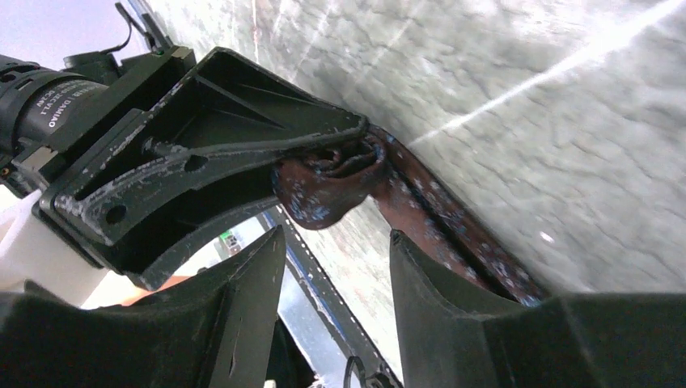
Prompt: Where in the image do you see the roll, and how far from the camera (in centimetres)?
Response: (328, 182), 15.2 cm

